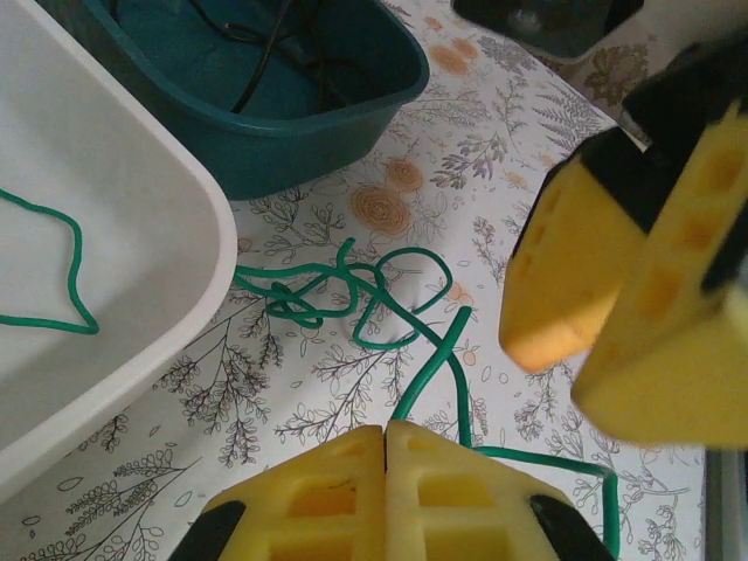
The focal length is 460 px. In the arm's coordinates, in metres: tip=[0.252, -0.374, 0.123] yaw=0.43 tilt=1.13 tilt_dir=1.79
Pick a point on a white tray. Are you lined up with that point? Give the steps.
White tray: pixel (84, 152)
Spot straight below the gripper: (278, 521)
Offset right in the image ≈ -0.105 m
Offset up in the image ≈ 0.128 m
Image right, in the arm's axes = (cos(yaw), sin(yaw)) = (cos(0.43), sin(0.43)) = (0.909, 0.417)
Image up, in the arm's axes = (-sin(yaw), cos(yaw)) = (-0.417, 0.909)
Move = offset right × image right + offset up × image up = -0.105 × (0.909, 0.417) + 0.128 × (-0.417, 0.909) = (-0.149, 0.073) m
Target = tip + move = (0.252, -0.374) + (-0.149, 0.073) = (0.103, -0.301) m
Length of the move = √((-0.149)² + 0.073²) = 0.166 m
Lined up (within 0.02 m)? 0.166 ≥ 0.02, so no
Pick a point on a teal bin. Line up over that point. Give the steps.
Teal bin: pixel (299, 129)
Spot straight below the gripper: (278, 521)
Offset right in the image ≈ -0.024 m (as if seen from straight overhead; perspective puts the point's pixel right of the landing spot)
Offset up in the image ≈ 0.135 m
Image right, in the arm's axes = (cos(yaw), sin(yaw)) = (cos(0.43), sin(0.43)) = (0.909, 0.417)
Image up, in the arm's axes = (-sin(yaw), cos(yaw)) = (-0.417, 0.909)
Move = offset right × image right + offset up × image up = -0.024 × (0.909, 0.417) + 0.135 × (-0.417, 0.909) = (-0.078, 0.113) m
Target = tip + move = (0.252, -0.374) + (-0.078, 0.113) = (0.174, -0.261) m
Length of the move = √((-0.078)² + 0.113²) = 0.137 m
Already lined up (within 0.02 m)? 0.137 ≥ 0.02, so no
